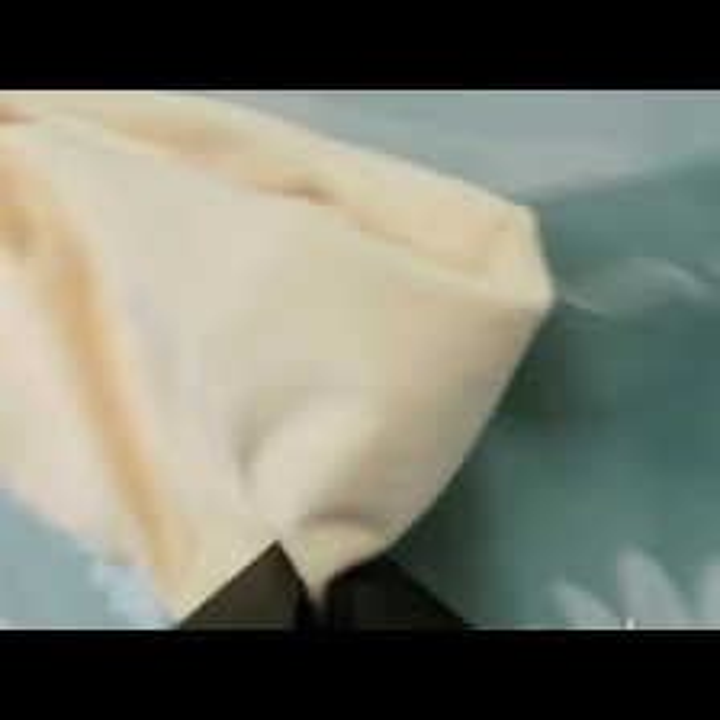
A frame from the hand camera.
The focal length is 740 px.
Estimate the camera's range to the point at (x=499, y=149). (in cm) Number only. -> 16.3
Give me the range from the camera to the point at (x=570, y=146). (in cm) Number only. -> 15.1
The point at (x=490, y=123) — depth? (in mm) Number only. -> 163
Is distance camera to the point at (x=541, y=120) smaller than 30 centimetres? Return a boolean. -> true
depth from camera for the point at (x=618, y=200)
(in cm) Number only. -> 14.8
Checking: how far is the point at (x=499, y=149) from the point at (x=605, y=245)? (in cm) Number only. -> 3.2
